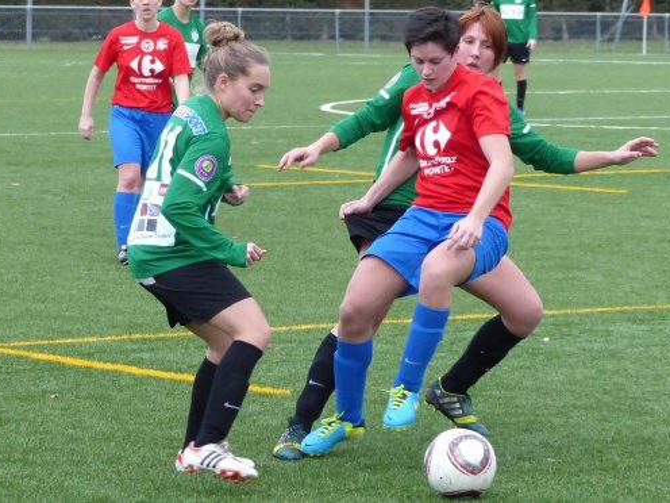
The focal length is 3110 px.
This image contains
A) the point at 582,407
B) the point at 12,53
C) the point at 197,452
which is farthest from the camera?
the point at 12,53

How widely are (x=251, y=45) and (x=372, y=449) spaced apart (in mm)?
1757

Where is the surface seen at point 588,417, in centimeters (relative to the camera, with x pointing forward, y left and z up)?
(1292, -105, -69)

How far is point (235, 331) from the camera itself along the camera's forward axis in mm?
10874

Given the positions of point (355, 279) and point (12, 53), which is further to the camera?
point (12, 53)

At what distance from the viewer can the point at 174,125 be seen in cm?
1085

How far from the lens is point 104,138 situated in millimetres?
37272

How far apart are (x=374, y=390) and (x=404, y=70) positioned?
5.70 feet

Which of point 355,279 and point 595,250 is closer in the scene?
point 355,279

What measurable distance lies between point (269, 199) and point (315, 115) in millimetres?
16443

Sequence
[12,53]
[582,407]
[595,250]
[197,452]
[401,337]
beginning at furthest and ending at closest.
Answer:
[12,53]
[595,250]
[401,337]
[582,407]
[197,452]

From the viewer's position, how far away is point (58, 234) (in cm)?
2299

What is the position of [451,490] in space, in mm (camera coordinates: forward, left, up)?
(10423, -391, -798)

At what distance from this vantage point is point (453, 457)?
10.5 m

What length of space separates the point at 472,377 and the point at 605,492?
71.3 inches

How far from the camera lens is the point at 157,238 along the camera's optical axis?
1081cm

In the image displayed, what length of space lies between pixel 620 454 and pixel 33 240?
11.2 meters

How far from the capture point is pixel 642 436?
12.3 m

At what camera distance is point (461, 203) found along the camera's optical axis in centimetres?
1155

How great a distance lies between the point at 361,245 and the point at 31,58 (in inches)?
2418

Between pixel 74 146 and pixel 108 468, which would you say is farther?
pixel 74 146

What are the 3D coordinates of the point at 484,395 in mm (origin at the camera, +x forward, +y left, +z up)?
(13666, -655, -631)

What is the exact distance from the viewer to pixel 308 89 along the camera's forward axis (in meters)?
54.8
